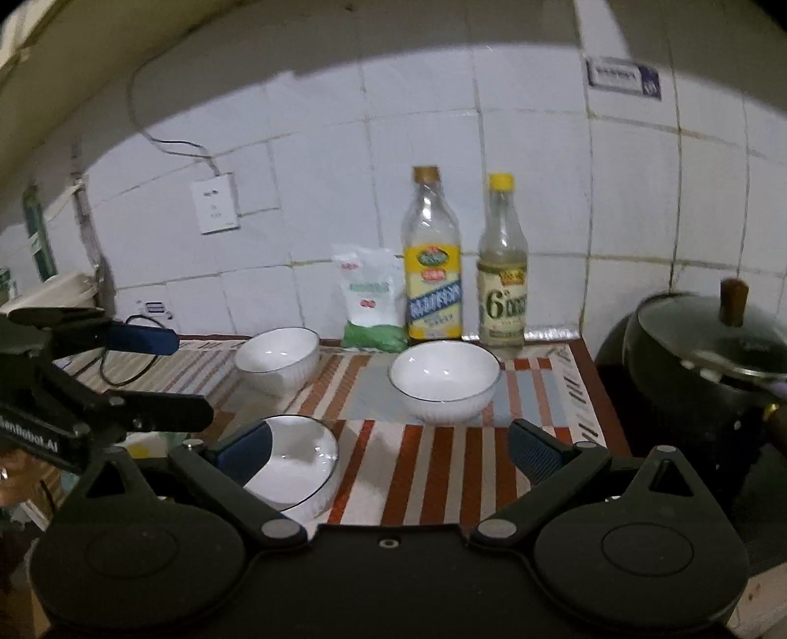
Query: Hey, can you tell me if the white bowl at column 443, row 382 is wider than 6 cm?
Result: yes
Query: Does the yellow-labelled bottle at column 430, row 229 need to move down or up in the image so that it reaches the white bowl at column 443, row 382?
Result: down
